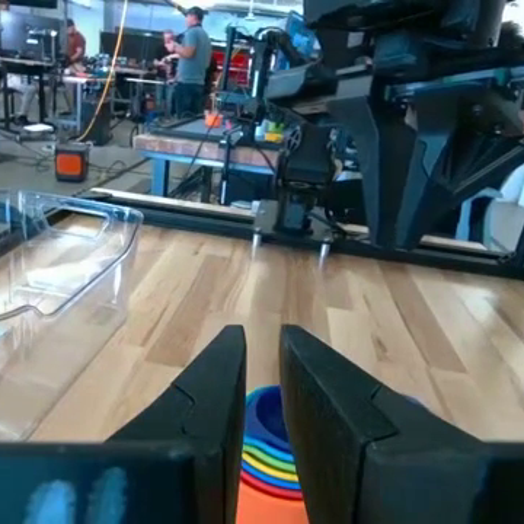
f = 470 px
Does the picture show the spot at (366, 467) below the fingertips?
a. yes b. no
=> a.
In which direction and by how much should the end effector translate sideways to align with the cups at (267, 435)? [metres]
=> right 0.012 m
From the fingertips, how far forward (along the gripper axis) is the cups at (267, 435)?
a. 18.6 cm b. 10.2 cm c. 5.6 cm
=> b.
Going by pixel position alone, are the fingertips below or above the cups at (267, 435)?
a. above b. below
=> a.
